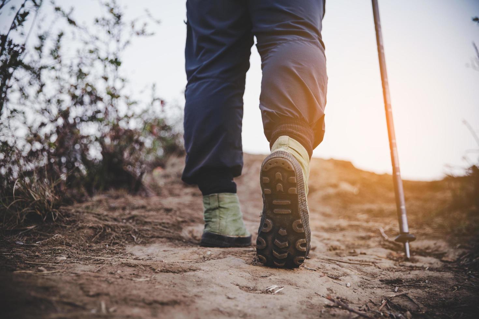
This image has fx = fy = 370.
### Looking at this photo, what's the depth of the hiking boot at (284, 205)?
Around 758 millimetres.

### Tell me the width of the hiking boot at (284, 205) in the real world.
Around 90 millimetres.

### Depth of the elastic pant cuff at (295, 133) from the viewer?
Around 817 millimetres.

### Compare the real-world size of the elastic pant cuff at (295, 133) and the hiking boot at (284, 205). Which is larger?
The hiking boot.

